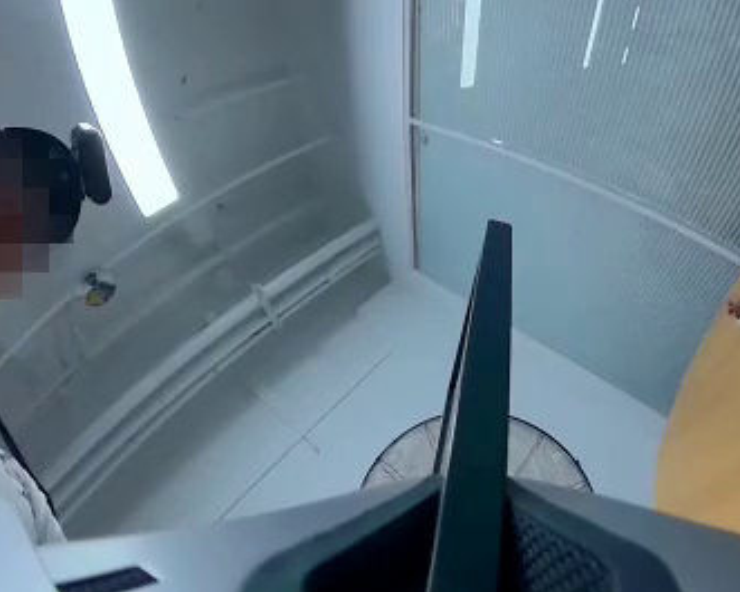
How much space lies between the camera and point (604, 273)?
1380mm

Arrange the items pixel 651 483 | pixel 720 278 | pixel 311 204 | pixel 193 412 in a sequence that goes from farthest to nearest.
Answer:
pixel 311 204
pixel 193 412
pixel 651 483
pixel 720 278

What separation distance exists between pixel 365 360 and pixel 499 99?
181.3 centimetres

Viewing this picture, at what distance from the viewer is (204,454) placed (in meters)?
2.094

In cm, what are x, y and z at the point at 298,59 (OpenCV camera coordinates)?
(-57.3, -164.4, 217.4)

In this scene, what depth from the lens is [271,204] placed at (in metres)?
2.655

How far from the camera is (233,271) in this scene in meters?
2.640

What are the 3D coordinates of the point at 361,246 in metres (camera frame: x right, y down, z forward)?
(-0.073, -0.372, 2.597)

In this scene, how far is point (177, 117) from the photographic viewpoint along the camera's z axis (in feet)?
6.395

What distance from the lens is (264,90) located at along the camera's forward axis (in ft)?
7.115

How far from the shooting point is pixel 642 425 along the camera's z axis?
154.4cm

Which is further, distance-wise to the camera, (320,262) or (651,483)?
(320,262)

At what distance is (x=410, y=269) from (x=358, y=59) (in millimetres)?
1497

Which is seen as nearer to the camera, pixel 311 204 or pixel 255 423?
pixel 255 423

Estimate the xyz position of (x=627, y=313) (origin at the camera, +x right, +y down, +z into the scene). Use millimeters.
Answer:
(1295, 86, 1393)

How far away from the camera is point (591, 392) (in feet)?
5.867

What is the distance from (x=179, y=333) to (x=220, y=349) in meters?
0.591

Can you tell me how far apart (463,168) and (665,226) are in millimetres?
1064

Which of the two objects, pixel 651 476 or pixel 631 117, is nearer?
pixel 631 117

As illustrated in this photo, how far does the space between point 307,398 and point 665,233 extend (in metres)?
2.238

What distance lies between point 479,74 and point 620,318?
1422 millimetres

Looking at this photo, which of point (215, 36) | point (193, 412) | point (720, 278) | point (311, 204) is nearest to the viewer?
point (720, 278)

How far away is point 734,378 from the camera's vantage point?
45.1 cm
